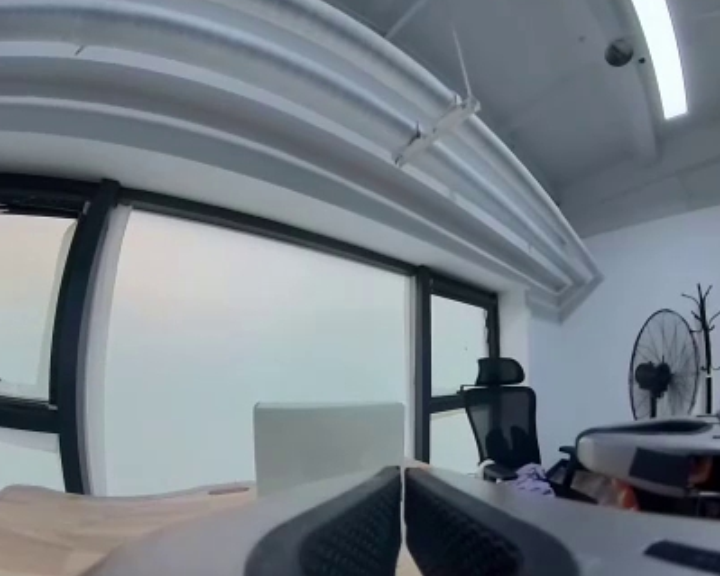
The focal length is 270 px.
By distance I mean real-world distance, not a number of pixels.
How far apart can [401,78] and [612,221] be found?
9.724 ft

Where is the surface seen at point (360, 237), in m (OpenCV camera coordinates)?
(-0.002, -0.269, 1.461)

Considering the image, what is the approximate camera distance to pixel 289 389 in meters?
1.229

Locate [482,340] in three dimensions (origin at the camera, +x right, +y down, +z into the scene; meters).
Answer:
(1.016, 0.421, 2.082)

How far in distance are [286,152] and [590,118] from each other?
2816mm

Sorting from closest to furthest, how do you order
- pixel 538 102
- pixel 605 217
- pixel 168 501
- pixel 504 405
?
pixel 168 501
pixel 504 405
pixel 538 102
pixel 605 217

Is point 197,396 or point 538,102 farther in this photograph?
point 538,102

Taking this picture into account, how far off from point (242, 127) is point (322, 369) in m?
1.134

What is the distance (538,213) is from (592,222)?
1.823m

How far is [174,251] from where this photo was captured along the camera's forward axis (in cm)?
110.9

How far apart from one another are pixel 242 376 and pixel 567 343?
300.8 centimetres

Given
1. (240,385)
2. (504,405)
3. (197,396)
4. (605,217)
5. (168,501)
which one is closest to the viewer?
(168,501)

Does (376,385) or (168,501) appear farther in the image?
(376,385)

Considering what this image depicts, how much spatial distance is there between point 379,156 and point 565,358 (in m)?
2.719

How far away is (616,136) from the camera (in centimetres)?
197.1

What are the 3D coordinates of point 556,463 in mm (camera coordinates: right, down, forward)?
(2002, 1768, 1989)

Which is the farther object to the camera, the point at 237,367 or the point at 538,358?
the point at 538,358

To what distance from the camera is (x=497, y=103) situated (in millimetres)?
2102

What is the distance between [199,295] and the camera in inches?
44.37

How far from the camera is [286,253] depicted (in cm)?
139.4

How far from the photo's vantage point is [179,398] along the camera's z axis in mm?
977

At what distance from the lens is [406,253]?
162.5cm

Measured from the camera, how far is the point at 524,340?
1924 mm
